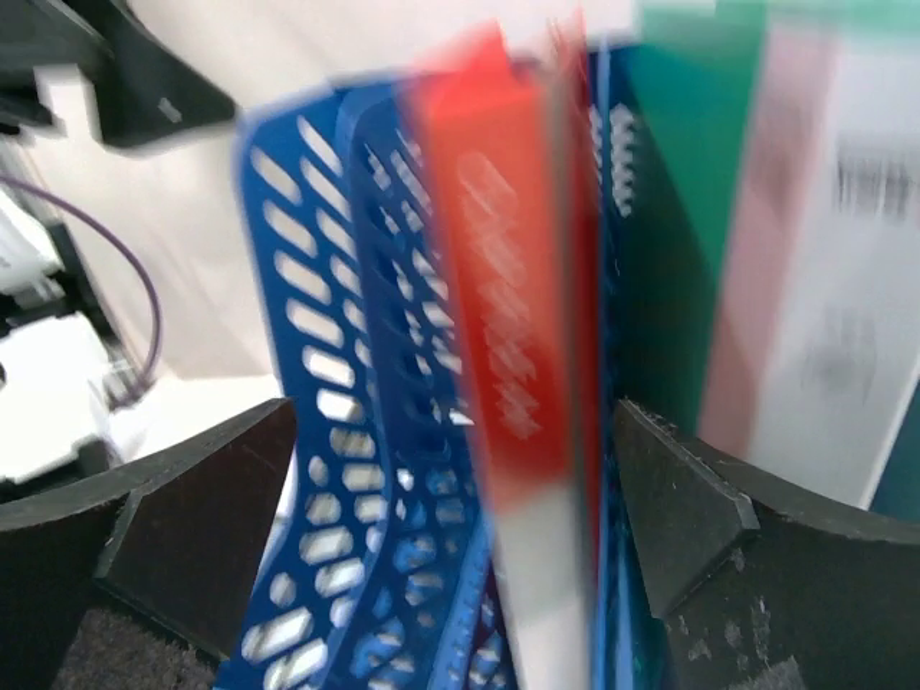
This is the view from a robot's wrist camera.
Tell me which way, left or right, the TCP should go for the blurred red folder near (503, 286).
=> Pretty sure it's right.
